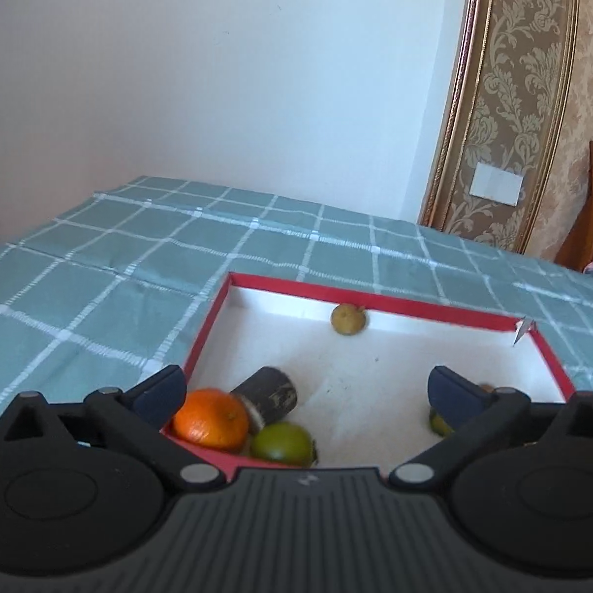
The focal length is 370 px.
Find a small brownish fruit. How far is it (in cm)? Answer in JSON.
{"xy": [349, 318], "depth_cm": 31.7}
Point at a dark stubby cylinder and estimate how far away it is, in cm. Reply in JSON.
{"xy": [268, 393], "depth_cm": 21.0}
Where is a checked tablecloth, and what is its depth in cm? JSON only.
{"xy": [71, 272], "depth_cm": 33.3}
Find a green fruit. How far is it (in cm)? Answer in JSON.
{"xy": [280, 441], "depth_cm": 18.3}
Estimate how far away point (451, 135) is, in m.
0.772
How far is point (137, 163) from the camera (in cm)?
78.5
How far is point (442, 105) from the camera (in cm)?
76.3
